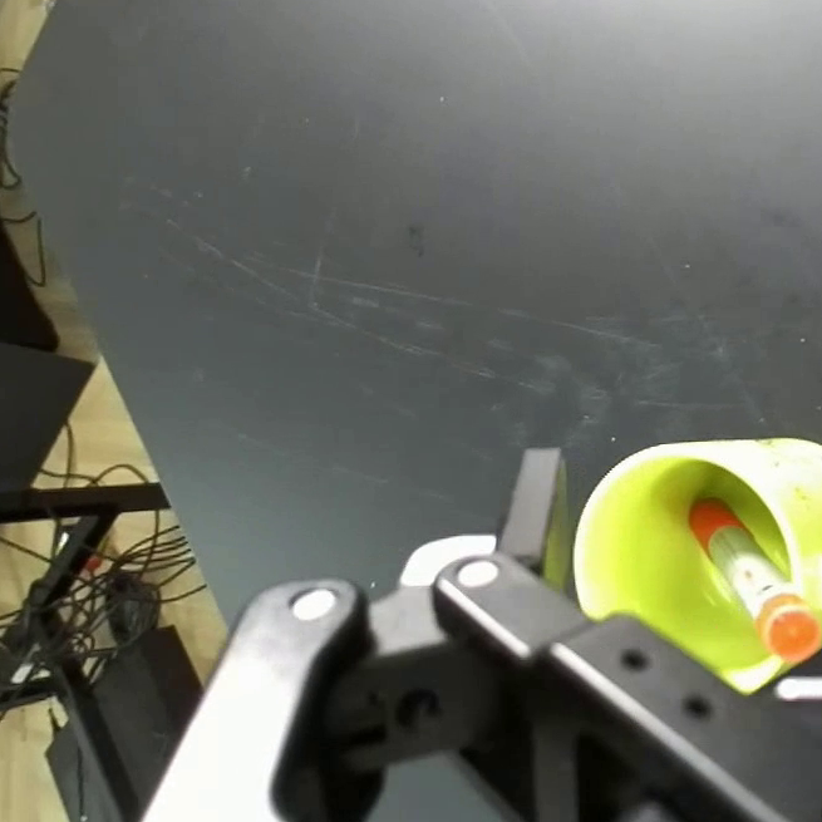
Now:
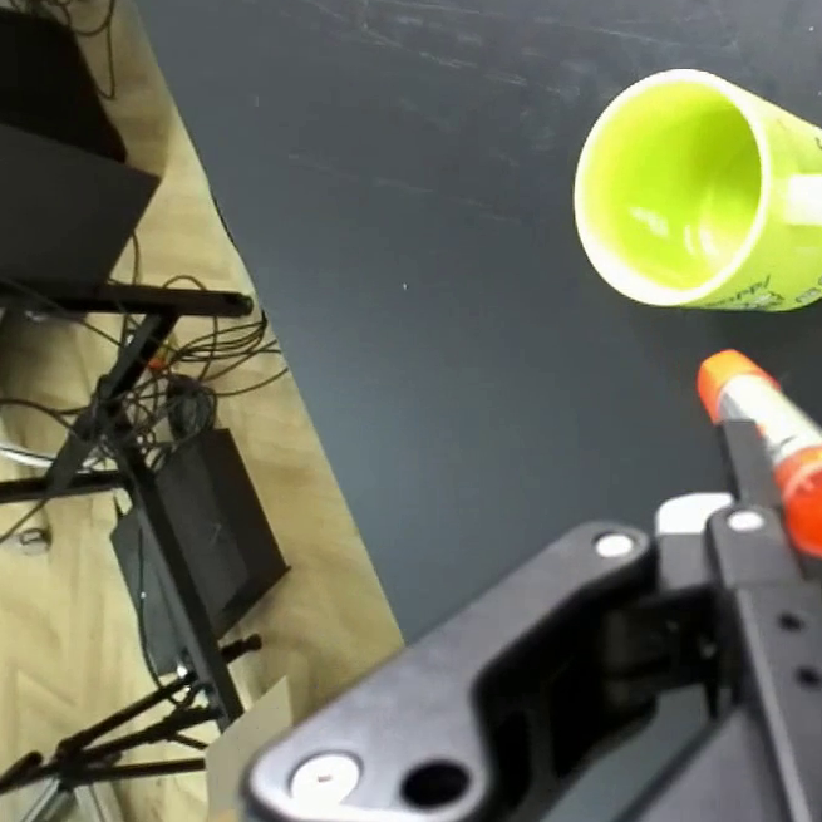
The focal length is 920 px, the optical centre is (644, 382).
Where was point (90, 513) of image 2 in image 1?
[23, 726]
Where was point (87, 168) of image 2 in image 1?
[13, 366]
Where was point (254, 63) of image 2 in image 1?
[195, 337]
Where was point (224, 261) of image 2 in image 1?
hidden
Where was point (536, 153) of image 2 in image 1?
[511, 451]
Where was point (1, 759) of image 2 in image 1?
out of view
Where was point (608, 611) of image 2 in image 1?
on the gripper
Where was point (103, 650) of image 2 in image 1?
out of view
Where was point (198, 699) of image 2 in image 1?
out of view
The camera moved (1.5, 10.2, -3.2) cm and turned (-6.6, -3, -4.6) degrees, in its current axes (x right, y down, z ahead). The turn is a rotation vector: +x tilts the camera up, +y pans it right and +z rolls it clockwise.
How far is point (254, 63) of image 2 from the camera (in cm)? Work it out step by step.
In image 1: (195, 337)
Lens distortion: small
Without the rotation = (195, 337) rotated by (6.6, 3, 4.6) degrees = (256, 198)
Parallax in y = 198 - 63 = 135 px
Pixels from centre = 198 - 382 = -184 px
Depth = (focal length * move down - pixels from centre * move ahead) / parallax = (920 * 10.2 - (-184) * (-3.2)) / 135 = (9384 - 588.8) / 135 = 8795.2 / 135 = 65.1 cm
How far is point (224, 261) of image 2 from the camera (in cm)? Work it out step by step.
In image 1: hidden, so can't triangulate
Depth ≈ 205.3 cm
